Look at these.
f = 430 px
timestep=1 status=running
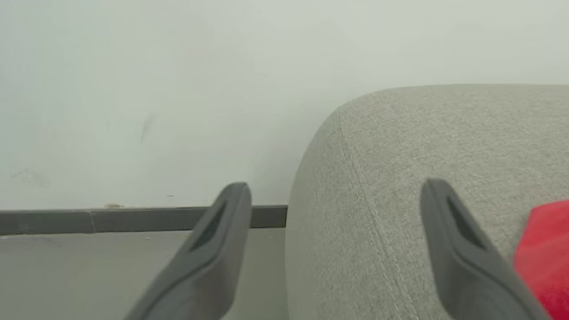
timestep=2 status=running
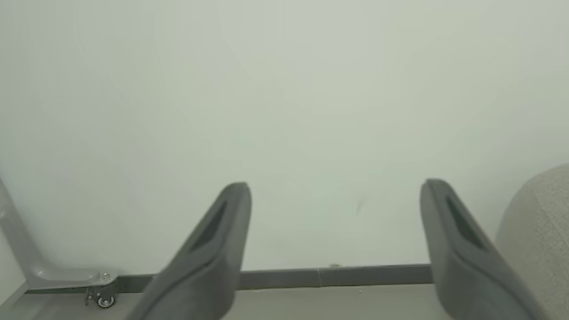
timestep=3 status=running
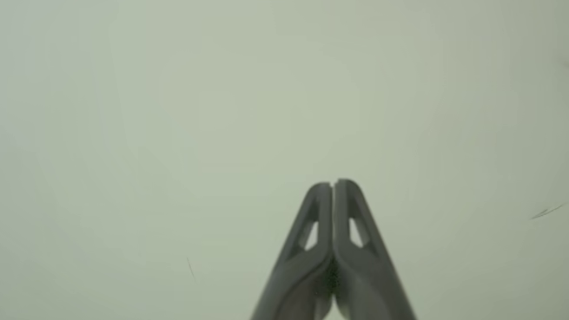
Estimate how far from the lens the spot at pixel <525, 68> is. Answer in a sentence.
The spot at pixel <525, 68> sits about 673 millimeters away.
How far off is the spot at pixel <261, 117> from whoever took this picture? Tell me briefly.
Approximately 748 millimeters.
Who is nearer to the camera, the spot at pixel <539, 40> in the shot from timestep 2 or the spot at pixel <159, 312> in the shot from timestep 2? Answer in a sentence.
It looks like the spot at pixel <159, 312> in the shot from timestep 2 is nearer.
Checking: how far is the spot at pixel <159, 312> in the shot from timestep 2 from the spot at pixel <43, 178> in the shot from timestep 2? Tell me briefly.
Looks like 1034 millimeters.
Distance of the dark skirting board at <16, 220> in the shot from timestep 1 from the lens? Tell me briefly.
About 740 millimeters.
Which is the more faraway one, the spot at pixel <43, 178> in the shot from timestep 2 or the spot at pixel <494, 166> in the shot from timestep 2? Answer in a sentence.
I'd go with the spot at pixel <43, 178> in the shot from timestep 2.
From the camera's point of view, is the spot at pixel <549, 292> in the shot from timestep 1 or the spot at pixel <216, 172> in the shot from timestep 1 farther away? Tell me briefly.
The spot at pixel <216, 172> in the shot from timestep 1.
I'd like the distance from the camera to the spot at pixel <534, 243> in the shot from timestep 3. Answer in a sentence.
The spot at pixel <534, 243> in the shot from timestep 3 sits about 807 millimeters away.
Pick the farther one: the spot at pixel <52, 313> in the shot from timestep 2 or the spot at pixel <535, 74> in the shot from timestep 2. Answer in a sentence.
The spot at pixel <52, 313> in the shot from timestep 2, it's more distant.
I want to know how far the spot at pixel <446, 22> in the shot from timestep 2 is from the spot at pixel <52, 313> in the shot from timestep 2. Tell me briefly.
About 1057 millimeters, straight-line.
